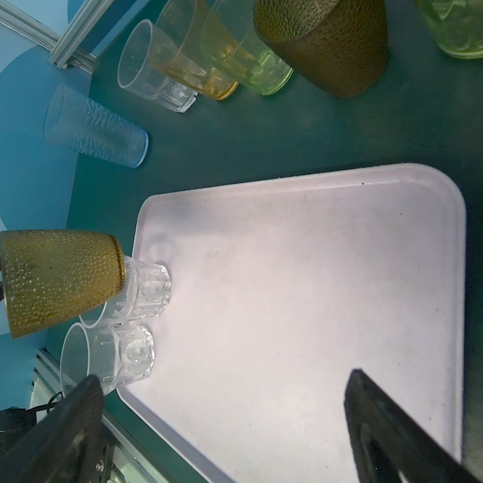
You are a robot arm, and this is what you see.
Question: If this photo were cut into a left photo and a right photo, which one, right or left, would the pale blue tumbler mostly fit into?
Answer: Left.

Question: Which side should I shove the tray at (315,266) from, right or left, so it slides out of the frame across the more distant side edge?
Answer: Right.

